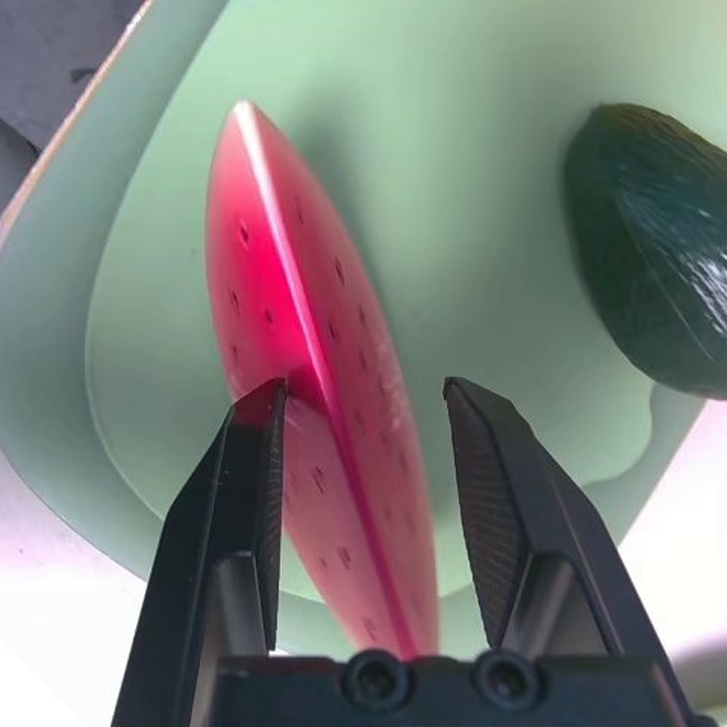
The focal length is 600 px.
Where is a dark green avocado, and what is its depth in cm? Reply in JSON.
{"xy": [692, 243], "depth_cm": 15.5}
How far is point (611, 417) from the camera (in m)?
0.203
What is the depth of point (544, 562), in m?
0.079
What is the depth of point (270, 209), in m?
0.115
